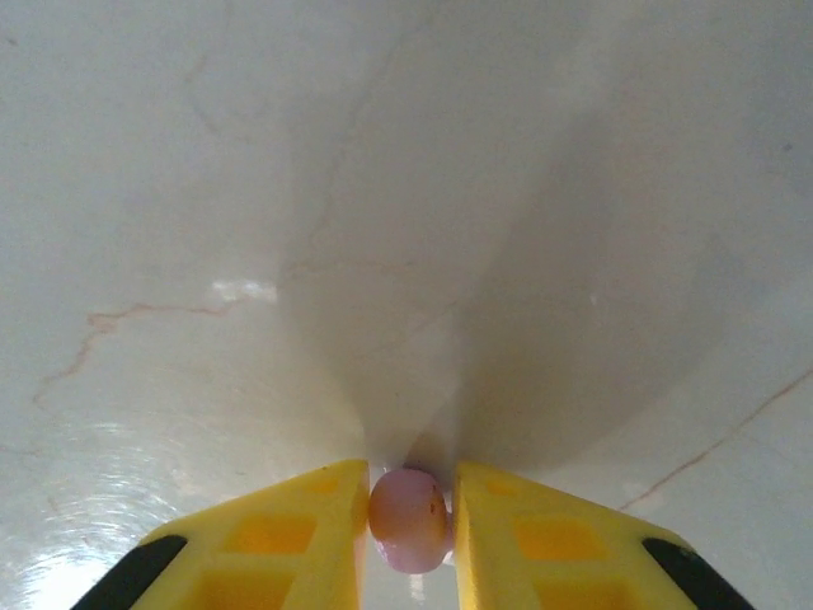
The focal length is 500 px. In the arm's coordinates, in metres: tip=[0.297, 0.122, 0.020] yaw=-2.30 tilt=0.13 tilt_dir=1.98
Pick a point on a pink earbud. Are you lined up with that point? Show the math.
Pink earbud: at (408, 519)
Where the gripper would land: (411, 484)
Gap right in the image ≈ 0.001 m
Gap up in the image ≈ -0.001 m
Image right, in the arm's axes = (cos(yaw), sin(yaw)) = (cos(-2.30), sin(-2.30)) = (-0.666, -0.746)
Image up, in the arm's axes = (-sin(yaw), cos(yaw)) = (0.746, -0.666)
Move = gap right * image right + gap up * image up = 0.001 * (-0.666, -0.746) + (-0.001) * (0.746, -0.666) = (-0.001, 0.000) m
Goal = tip + move = (0.297, 0.122) + (-0.001, 0.000) = (0.296, 0.122) m
Distance to move = sqrt((-0.001)^2 + 0.000^2) = 0.001 m
Lined up (within 0.02 m)? 0.001 < 0.02, so yes
